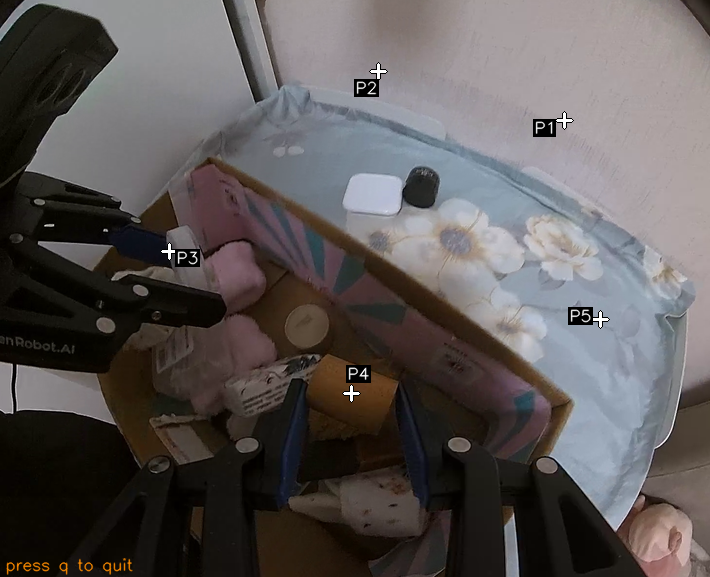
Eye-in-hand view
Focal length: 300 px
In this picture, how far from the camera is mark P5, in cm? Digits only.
20.7
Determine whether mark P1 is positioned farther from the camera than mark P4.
Yes
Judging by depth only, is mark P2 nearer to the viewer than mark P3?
No
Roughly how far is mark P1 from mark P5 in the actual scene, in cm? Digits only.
19.6
